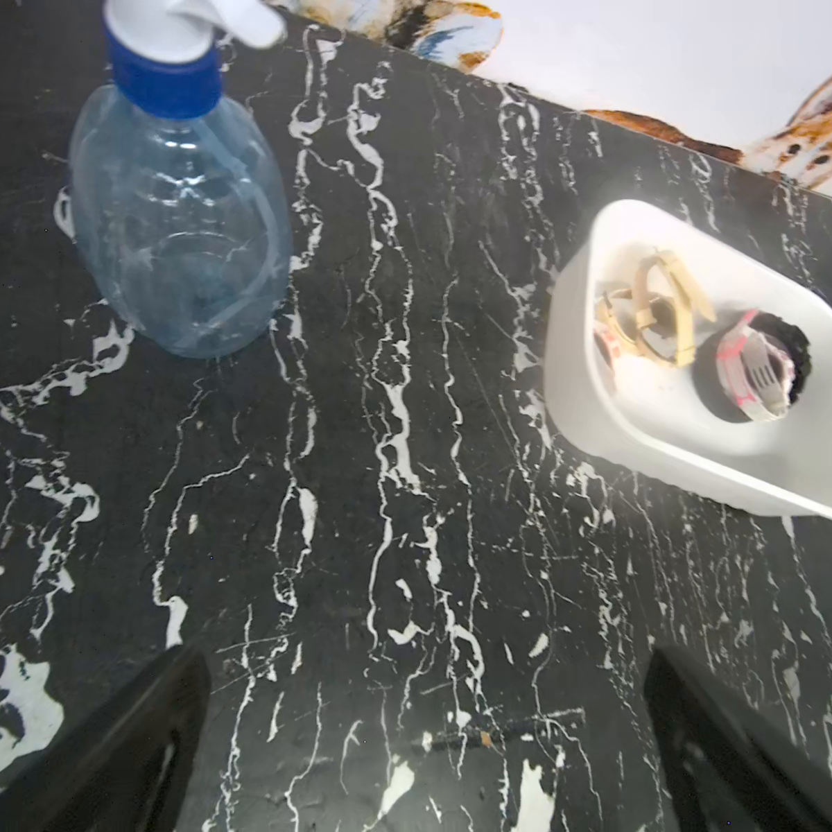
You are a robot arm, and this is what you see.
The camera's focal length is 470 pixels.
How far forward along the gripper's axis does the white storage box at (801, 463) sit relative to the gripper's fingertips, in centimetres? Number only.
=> 23.6
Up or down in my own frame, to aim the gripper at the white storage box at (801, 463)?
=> down
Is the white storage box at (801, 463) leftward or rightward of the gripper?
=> right
